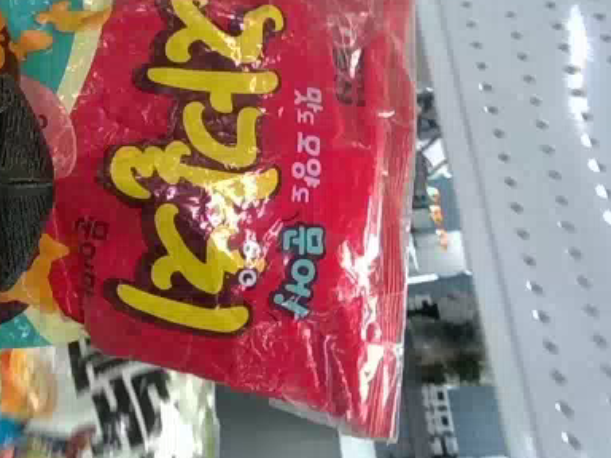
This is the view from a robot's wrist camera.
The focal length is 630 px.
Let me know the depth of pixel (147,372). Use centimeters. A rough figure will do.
38 cm
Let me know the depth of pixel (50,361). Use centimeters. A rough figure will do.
35 cm
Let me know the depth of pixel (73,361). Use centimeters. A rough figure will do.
36 cm
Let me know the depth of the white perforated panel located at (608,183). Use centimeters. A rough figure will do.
37 cm
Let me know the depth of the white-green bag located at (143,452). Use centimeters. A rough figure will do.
36 cm
